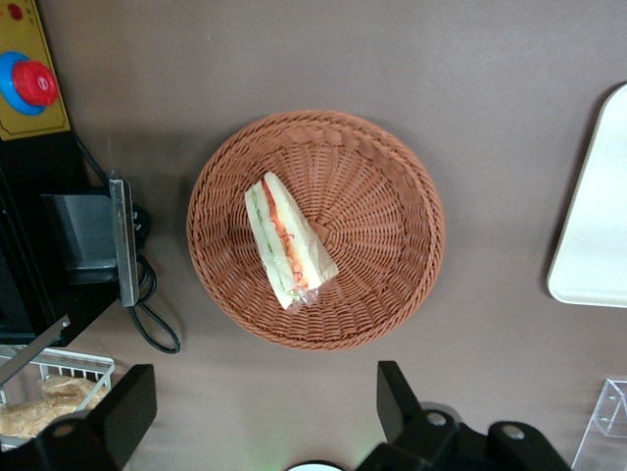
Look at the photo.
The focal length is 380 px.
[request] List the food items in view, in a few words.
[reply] A wrapped sandwich and some bagged, bread-like items.
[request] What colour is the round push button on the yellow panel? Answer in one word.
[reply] Red
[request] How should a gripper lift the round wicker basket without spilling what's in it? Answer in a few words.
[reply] Grip the rim and keep it level.
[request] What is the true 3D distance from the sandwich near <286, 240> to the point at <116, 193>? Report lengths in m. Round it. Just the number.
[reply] 0.19
